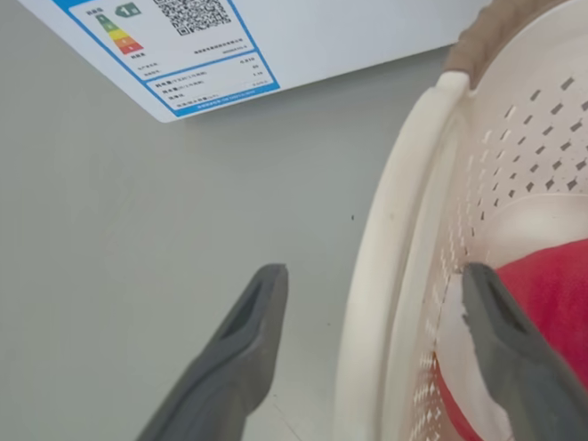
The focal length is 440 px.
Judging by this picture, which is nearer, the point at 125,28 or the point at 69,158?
the point at 125,28

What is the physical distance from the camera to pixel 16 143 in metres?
0.353

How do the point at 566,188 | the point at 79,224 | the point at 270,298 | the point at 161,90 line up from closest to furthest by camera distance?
the point at 270,298 < the point at 566,188 < the point at 161,90 < the point at 79,224

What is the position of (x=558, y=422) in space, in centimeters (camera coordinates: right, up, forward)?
(3.6, -2.9, 5.5)

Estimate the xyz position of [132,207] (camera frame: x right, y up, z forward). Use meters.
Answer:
(-0.102, 0.009, 0.304)

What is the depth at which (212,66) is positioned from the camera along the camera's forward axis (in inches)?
9.32

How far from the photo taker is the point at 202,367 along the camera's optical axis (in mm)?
78

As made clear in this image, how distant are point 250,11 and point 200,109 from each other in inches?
3.39

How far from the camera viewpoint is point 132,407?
0.268 meters

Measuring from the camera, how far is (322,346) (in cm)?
23.9

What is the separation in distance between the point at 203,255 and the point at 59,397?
12.0cm

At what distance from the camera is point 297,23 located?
0.212 metres

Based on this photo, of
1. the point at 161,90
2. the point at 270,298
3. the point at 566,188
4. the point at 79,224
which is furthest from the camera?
the point at 79,224

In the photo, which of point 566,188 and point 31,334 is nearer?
point 566,188

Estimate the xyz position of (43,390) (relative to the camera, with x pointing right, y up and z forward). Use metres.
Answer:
(-0.150, -0.103, 0.292)

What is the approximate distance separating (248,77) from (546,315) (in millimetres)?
194

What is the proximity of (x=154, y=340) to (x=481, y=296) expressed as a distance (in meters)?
0.233

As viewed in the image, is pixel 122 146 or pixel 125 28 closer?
pixel 125 28

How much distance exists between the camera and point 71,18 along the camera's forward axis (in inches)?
7.82

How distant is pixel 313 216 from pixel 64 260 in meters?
0.170

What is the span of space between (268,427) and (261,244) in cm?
10.0

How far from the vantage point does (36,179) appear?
13.33 inches

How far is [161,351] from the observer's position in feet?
0.890
